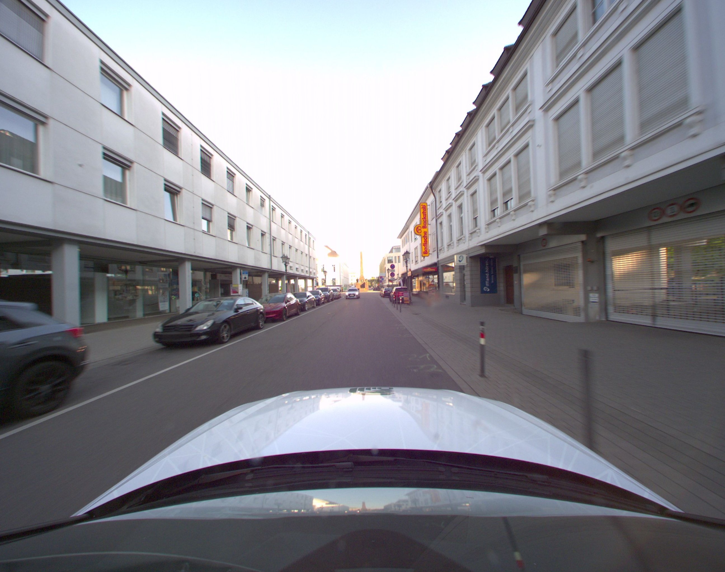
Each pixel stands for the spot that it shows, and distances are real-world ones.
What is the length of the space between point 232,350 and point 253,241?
20083mm

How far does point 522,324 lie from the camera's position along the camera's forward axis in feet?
32.5

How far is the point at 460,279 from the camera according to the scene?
20204 millimetres

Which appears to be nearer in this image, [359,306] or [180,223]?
[180,223]

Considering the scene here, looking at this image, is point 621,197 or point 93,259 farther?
point 93,259

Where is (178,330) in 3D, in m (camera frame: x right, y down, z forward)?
(-5.15, 1.24, 7.39)

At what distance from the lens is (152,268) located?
19550 millimetres

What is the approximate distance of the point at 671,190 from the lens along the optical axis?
6.88m

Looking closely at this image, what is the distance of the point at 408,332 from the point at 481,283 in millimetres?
10562

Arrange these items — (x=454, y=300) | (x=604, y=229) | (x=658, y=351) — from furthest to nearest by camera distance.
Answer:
(x=454, y=300)
(x=604, y=229)
(x=658, y=351)

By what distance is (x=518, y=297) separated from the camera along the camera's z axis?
51.6 ft

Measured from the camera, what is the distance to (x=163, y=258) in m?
15.4

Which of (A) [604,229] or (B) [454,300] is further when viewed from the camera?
(B) [454,300]

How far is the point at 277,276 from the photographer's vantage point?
39846 millimetres

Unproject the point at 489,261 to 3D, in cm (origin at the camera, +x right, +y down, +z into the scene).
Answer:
(812, -154, 1808)

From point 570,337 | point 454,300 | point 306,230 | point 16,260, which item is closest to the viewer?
point 570,337

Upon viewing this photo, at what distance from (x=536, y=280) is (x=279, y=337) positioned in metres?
14.4

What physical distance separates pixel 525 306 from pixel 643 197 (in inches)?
349

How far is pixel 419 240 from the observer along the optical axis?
3519cm

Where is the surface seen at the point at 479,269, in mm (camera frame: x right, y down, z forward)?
(7442, -948, 18086)

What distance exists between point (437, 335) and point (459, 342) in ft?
4.37

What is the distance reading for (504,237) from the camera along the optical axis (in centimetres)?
1341

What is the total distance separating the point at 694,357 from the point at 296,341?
28.3 feet
